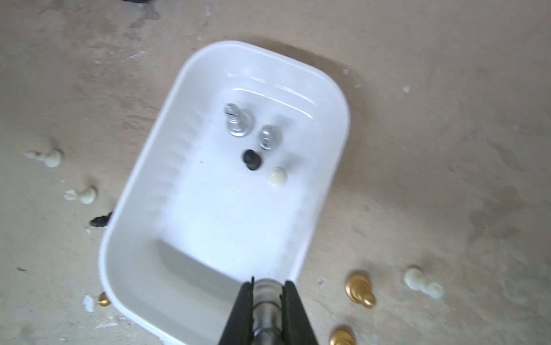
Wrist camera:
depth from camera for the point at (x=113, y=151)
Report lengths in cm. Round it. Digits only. 27
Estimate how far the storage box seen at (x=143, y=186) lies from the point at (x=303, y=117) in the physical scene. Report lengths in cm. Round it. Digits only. 18
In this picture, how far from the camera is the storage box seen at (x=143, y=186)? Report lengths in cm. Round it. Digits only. 21
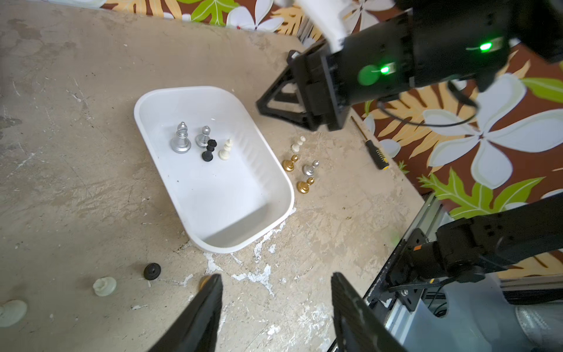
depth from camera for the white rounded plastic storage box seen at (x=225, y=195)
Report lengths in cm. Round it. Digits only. 32
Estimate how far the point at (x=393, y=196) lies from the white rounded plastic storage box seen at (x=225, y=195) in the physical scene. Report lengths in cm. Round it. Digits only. 46
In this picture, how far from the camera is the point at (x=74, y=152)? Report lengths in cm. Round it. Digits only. 26
